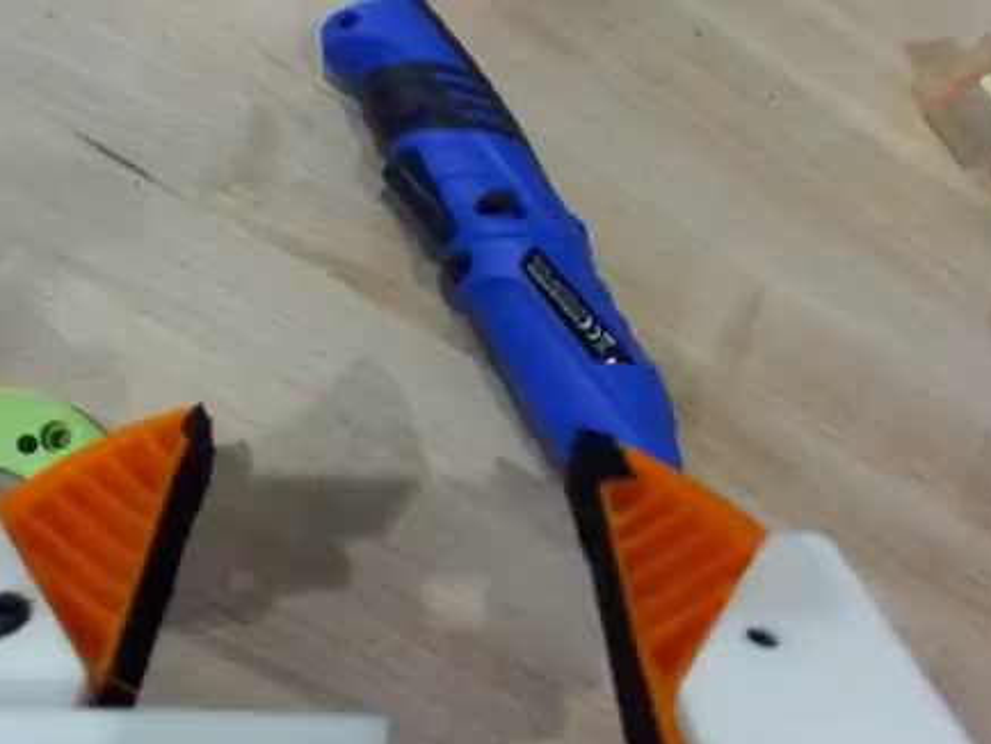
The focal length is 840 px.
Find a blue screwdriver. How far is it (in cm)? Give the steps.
Location: (496, 240)
Endpoints: (442, 273), (564, 207)
Size in pixels = √((564 − 442)² + (273 − 207)²) = 139 px
Real size ≈ 4.8 cm
Depth = focal length × real size / size in pixels = 840 × 4.8 / 139 = 29.0 cm
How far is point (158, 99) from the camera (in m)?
0.30
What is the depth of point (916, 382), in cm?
35.5
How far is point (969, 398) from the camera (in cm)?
36.0
